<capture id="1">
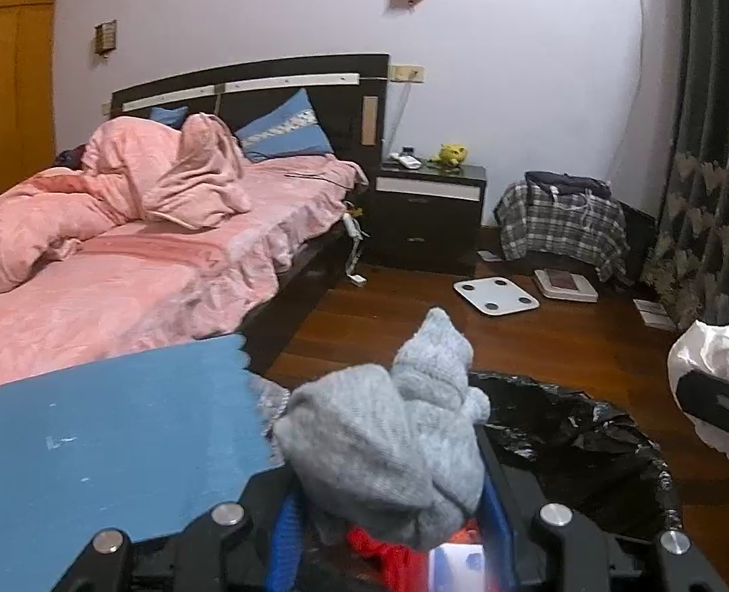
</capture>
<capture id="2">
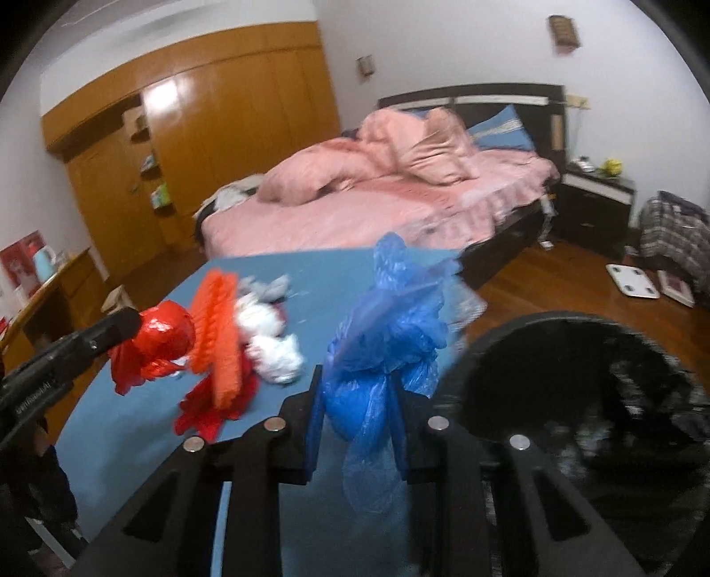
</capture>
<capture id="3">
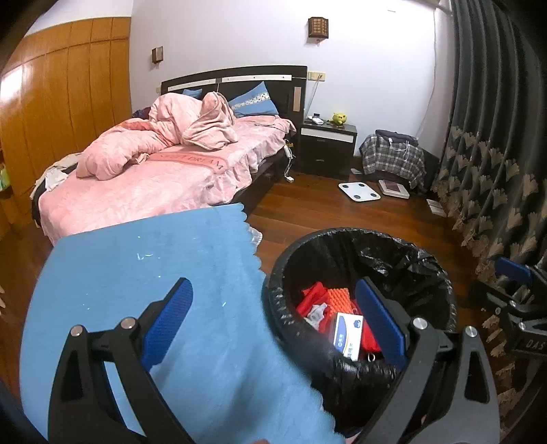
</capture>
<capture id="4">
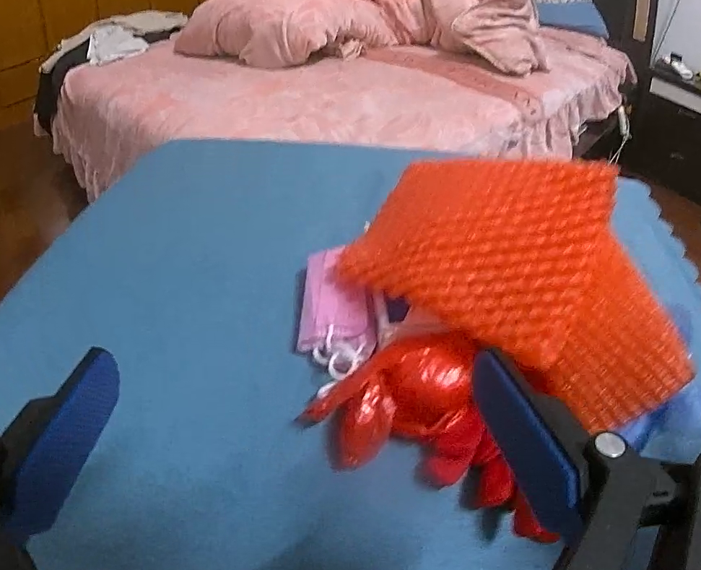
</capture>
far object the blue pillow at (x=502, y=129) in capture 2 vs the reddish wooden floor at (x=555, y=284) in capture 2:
blue pillow
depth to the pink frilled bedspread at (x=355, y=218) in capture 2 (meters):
0.80
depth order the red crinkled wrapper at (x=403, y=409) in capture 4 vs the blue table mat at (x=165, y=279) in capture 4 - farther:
blue table mat
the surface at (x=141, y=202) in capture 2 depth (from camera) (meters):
2.40
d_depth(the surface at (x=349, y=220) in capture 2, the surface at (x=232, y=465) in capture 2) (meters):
0.73
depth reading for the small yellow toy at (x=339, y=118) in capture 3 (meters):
1.73
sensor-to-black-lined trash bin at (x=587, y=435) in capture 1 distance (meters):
0.35
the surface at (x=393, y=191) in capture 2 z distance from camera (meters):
0.98
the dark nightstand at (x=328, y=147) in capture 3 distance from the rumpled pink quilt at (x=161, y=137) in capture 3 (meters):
1.32
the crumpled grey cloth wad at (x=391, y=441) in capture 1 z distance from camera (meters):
0.08
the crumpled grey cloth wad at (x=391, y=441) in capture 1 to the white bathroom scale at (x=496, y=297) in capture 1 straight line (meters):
1.70
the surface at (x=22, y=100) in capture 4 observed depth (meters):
2.07
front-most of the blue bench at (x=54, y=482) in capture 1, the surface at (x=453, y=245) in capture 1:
blue bench at (x=54, y=482) in capture 1
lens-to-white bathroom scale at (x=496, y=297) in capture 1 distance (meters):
1.69
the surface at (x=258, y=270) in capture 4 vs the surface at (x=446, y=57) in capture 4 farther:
surface at (x=446, y=57) in capture 4
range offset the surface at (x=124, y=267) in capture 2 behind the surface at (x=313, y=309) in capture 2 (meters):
2.19
